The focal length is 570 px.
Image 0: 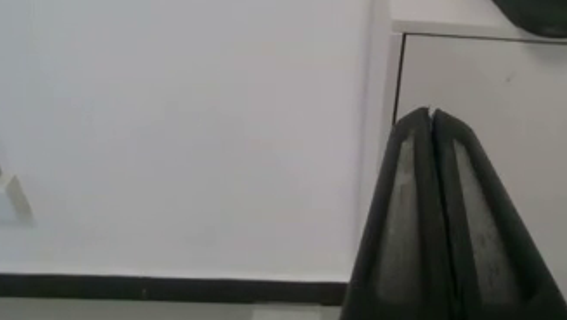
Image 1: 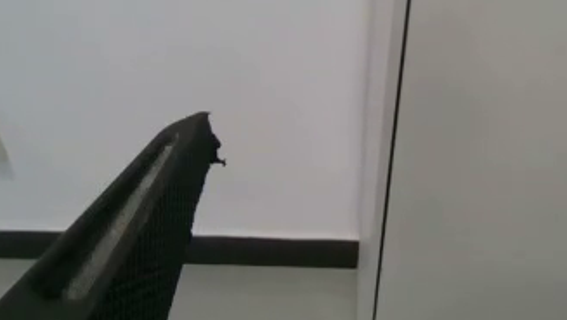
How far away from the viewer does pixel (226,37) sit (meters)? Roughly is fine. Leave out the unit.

0.78

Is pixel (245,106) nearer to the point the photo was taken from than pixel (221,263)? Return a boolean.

True

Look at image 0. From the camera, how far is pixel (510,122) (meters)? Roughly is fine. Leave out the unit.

0.46

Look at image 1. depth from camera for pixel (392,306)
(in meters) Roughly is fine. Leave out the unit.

0.67

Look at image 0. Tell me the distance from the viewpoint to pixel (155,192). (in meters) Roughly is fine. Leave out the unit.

0.98

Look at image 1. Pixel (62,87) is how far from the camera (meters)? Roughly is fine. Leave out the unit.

0.86

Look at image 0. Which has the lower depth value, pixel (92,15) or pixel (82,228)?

pixel (92,15)

